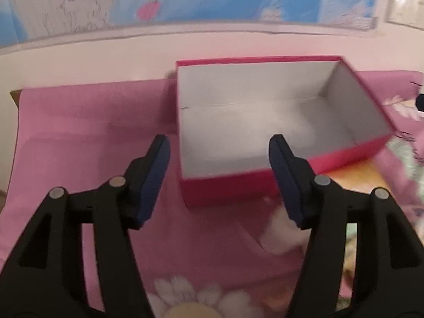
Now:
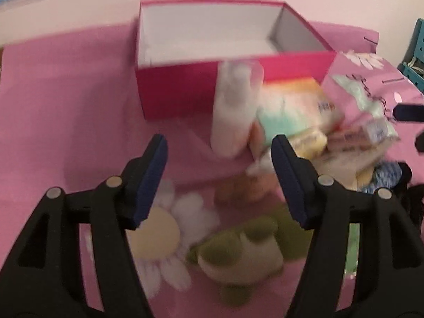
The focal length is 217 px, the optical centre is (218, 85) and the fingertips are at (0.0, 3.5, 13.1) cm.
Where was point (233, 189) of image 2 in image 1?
[286, 300]
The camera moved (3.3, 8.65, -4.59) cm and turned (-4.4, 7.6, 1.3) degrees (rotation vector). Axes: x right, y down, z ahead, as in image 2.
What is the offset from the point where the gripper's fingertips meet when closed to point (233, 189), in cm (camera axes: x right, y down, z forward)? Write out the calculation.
Match in image 1: (286, 300)
Lens distortion: too large to triangulate
Estimated depth ≈ 17.5 cm
Right of the camera ≈ 1.3 cm
Down from the camera ≈ 9.2 cm
Offset = (right, down, depth) − fingertips = (1.3, 9.2, 17.5) − (0.0, 3.5, 13.1) = (1.3, 5.7, 4.4) cm
Between the fingers? no
